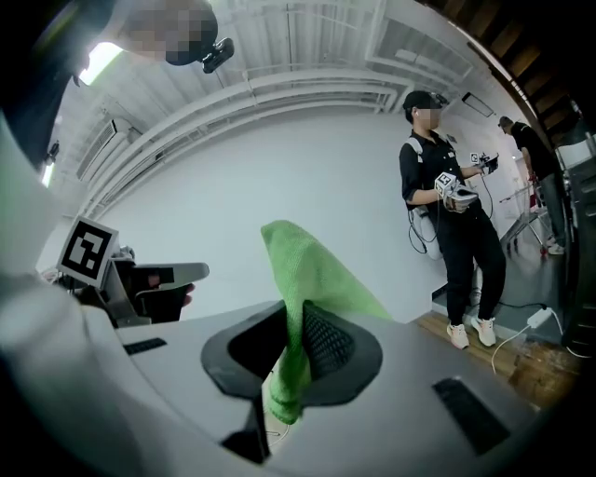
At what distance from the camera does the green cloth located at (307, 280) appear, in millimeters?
104 mm
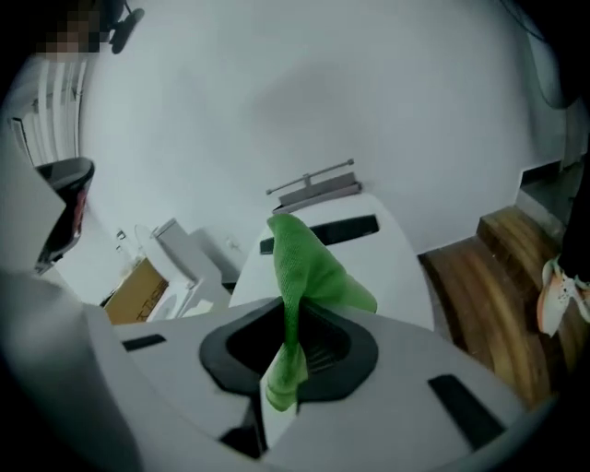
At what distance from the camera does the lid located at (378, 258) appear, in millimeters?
227 mm
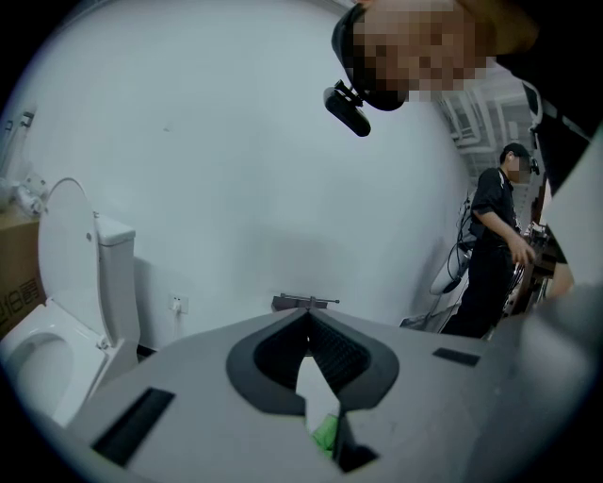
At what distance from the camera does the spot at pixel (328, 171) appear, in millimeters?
571 mm
